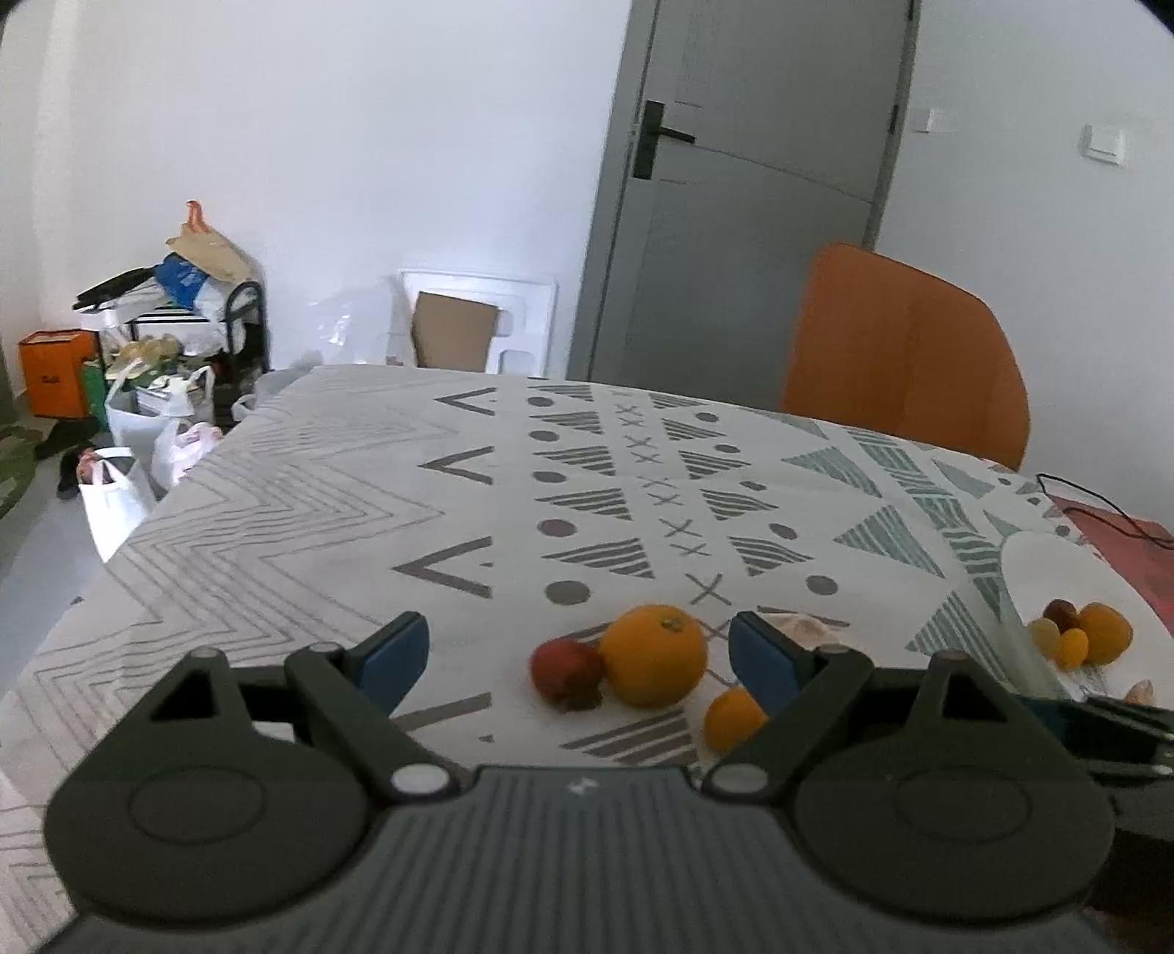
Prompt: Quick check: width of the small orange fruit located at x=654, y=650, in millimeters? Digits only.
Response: 37

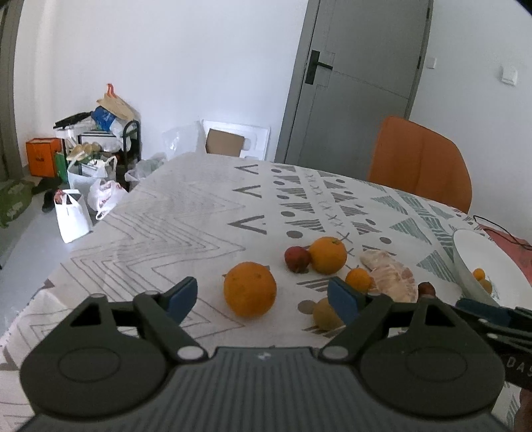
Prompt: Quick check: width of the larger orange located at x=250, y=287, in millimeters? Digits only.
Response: 40

